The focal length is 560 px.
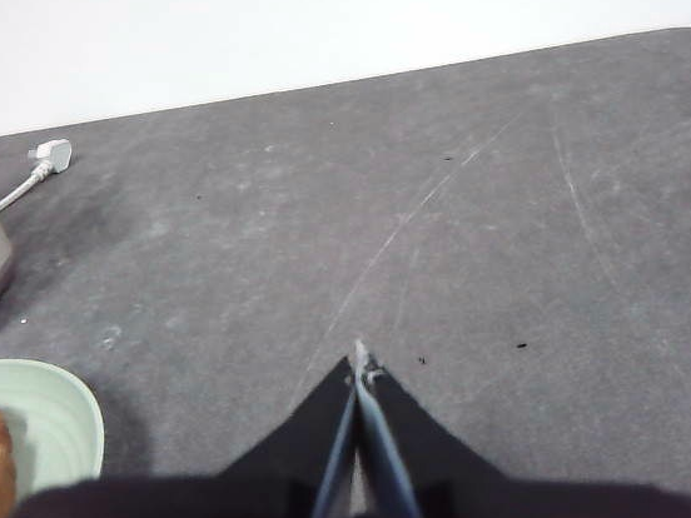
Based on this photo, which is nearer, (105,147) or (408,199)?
(408,199)

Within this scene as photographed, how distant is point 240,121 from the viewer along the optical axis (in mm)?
670

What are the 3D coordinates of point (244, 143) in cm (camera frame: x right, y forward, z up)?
(-10.8, 60.8, 12.4)

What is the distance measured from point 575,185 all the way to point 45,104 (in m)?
0.687

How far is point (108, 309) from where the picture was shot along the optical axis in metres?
0.384

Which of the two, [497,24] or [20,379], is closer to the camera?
[20,379]

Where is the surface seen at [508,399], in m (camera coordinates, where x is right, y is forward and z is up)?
(0.078, 0.267, -0.067)

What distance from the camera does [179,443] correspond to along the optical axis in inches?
10.98

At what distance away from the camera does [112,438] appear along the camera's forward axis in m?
0.289

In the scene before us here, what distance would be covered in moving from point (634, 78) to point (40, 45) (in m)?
0.704

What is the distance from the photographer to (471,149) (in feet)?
1.653

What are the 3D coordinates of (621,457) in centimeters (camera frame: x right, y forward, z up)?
(11.5, 23.3, -8.3)

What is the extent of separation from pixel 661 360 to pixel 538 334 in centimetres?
5.8

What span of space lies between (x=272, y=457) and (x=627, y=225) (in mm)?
348

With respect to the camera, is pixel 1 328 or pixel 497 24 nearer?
pixel 1 328

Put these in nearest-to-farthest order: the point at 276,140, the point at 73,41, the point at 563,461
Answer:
the point at 563,461
the point at 276,140
the point at 73,41

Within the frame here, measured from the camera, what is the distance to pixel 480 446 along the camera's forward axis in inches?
9.78

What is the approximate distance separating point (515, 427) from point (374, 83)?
0.555m

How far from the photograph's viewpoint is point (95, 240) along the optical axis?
47.1 cm

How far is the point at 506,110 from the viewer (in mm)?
569

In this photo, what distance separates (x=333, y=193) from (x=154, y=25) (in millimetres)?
404

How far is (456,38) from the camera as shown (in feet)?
2.341

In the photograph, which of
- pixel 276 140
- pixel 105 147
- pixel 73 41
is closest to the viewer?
pixel 276 140
